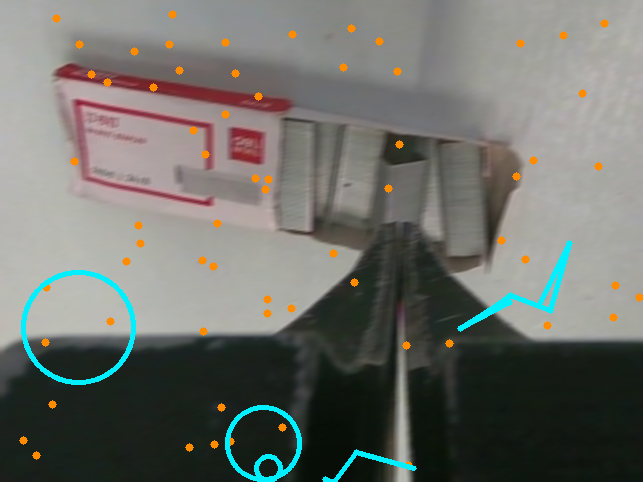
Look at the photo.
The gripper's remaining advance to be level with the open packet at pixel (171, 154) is 3 cm.
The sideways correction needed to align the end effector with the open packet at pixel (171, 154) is 7 cm to the left.
